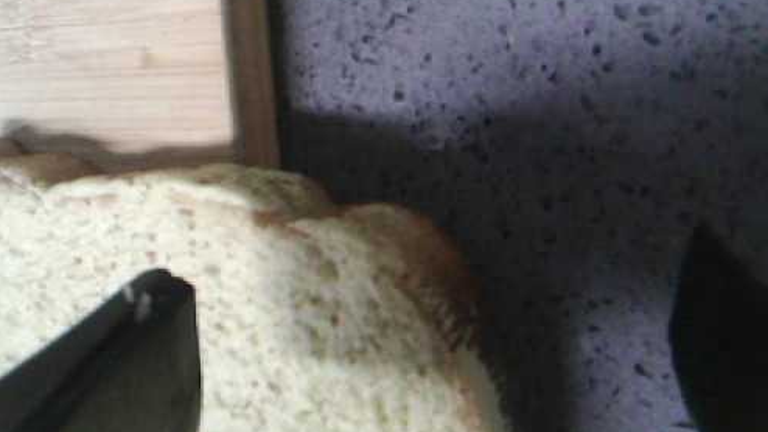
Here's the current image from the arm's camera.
Input: How far away along the pointing direction is the bread from the gripper fingertips?
Output: ~0.7 inches.
Input: The bread — how much sideways and how much up or down to line up?
Output: Left 0.6 inches, down 1.1 inches.
